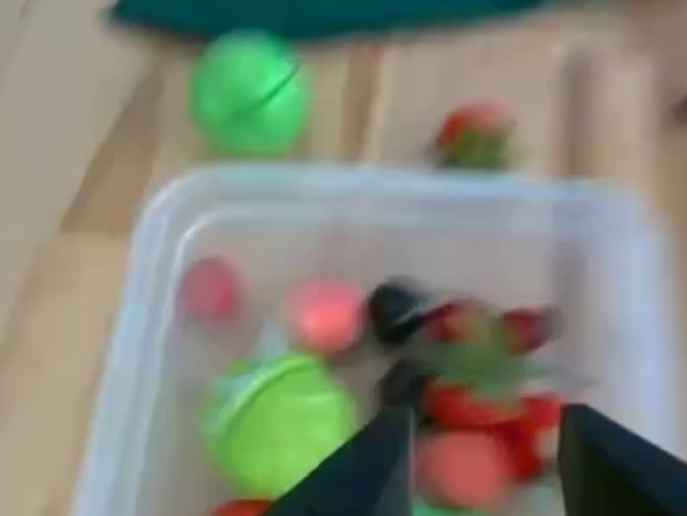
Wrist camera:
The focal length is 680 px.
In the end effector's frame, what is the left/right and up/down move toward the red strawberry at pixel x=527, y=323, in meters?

0.027 m right, then 0.037 m down

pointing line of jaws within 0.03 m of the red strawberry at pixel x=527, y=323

nope

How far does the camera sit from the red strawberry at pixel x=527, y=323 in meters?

roughly 0.261 m

